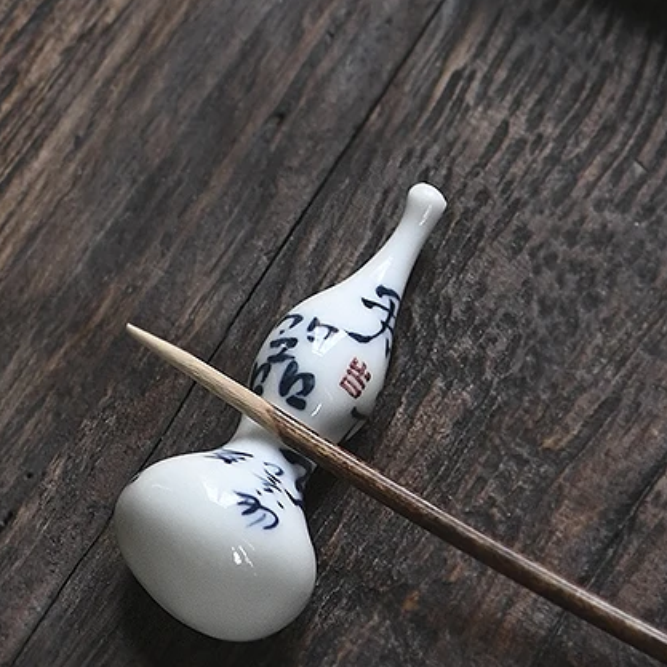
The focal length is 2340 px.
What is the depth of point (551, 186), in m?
0.31
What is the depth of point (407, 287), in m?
0.30
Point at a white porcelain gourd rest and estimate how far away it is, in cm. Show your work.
Pixel: (253, 479)
Opposite edges: (176, 616), (432, 187)
Apparent size = sqrt((432 - 176)^2 + (616 - 187)^2) = 500 px
Actual size: about 6.0 cm
Depth = focal length * actual size / apparent size = 2340 * 6.0 / 500 = 28.1 cm
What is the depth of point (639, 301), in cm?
30.5
